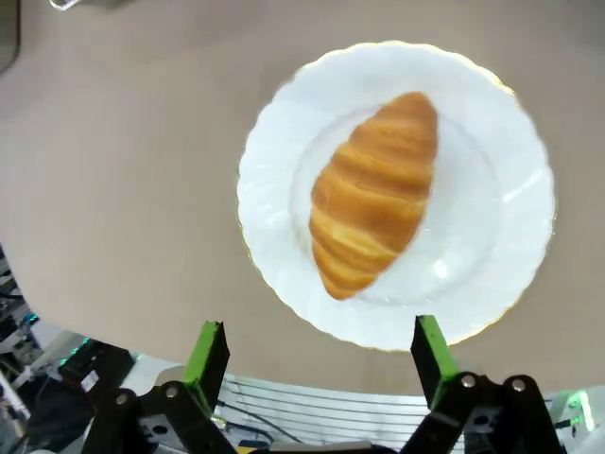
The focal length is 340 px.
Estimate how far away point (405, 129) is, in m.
0.181
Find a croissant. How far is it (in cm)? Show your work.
Pixel: (371, 191)
Endpoints: (329, 163), (419, 222)
Apparent size = √((419 - 329)² + (222 - 163)²) = 108 px
Actual size ≈ 6.4 cm
Distance from the camera = focal length · actual size / apparent size = 340 · 6.4 / 108 = 20.1 cm
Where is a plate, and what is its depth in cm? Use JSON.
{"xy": [475, 253], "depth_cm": 21.5}
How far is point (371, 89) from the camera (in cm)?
19.0
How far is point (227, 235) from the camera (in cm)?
27.5
